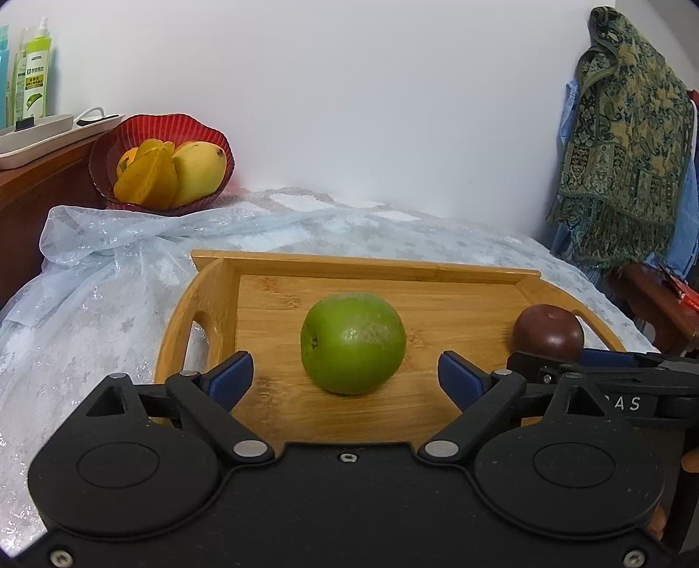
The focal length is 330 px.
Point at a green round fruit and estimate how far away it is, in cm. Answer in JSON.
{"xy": [353, 336], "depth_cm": 16.3}
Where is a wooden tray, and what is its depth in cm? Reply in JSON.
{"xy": [251, 302], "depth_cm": 24.2}
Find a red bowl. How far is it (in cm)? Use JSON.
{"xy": [178, 129], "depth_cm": 43.9}
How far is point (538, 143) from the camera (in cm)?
61.2
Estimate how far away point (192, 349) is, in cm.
18.9
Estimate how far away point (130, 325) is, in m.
0.202
